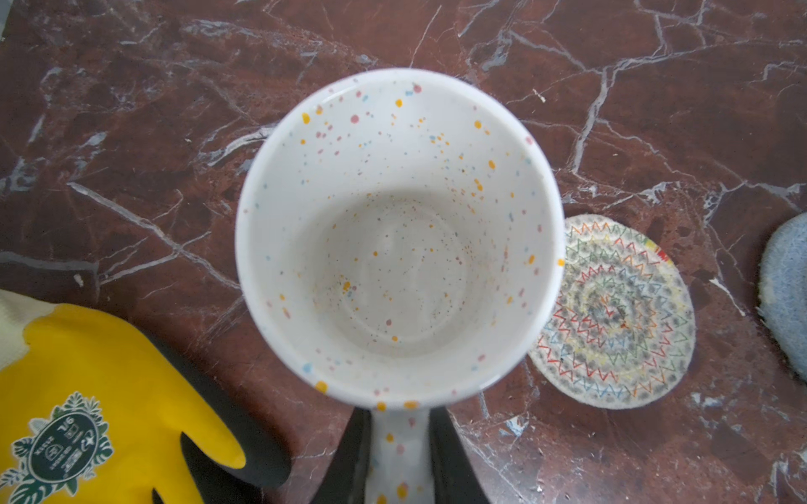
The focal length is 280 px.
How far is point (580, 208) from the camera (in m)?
0.19
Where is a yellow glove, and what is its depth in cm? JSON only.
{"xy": [87, 393], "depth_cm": 14.1}
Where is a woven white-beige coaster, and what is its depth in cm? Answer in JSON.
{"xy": [620, 314], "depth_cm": 16.8}
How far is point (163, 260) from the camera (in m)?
0.18
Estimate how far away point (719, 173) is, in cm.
19.1
